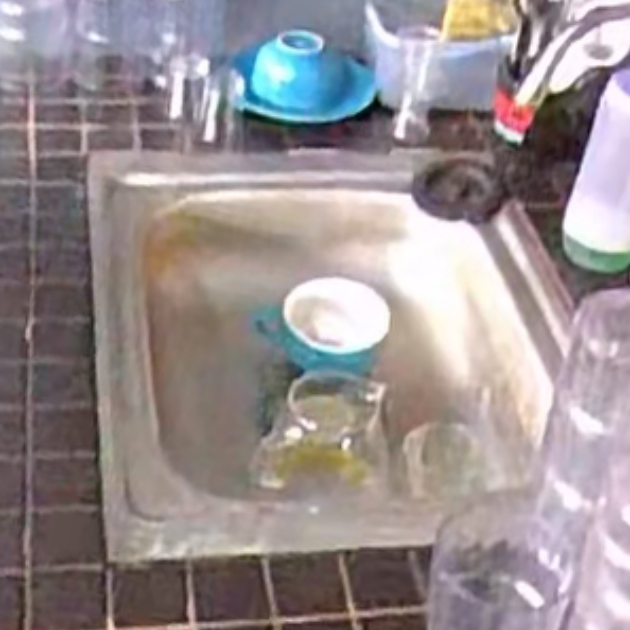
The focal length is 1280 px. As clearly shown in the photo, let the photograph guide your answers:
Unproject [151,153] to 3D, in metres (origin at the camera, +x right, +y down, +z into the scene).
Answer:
(-0.161, -0.158, 1.247)

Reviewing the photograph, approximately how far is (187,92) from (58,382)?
0.442m

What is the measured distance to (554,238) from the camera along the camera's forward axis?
3.835 ft

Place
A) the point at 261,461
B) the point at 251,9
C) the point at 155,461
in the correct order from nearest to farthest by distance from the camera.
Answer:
the point at 155,461 → the point at 261,461 → the point at 251,9

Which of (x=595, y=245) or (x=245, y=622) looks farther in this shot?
(x=595, y=245)

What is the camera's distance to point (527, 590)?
30.38 inches

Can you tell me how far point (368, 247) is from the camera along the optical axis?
1.260 metres

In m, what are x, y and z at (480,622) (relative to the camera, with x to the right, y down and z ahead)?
(0.098, 0.183, 0.779)

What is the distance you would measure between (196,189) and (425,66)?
0.923 ft

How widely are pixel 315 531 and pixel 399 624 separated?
97 millimetres

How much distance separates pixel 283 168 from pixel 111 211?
6.86 inches

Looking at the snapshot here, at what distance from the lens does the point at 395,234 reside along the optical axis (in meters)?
1.255

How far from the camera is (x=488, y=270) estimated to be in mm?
1232

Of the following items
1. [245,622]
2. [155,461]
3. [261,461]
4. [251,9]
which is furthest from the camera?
[251,9]

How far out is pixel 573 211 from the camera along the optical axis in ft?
3.714

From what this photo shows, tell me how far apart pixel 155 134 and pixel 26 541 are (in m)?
0.528

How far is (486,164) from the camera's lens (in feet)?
4.268

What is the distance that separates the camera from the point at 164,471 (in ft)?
3.105

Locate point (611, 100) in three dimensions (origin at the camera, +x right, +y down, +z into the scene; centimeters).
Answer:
(25.3, -18.3, 108.4)

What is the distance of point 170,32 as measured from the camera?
132.6 centimetres

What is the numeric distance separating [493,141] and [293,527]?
1.883 feet

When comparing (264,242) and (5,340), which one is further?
(264,242)
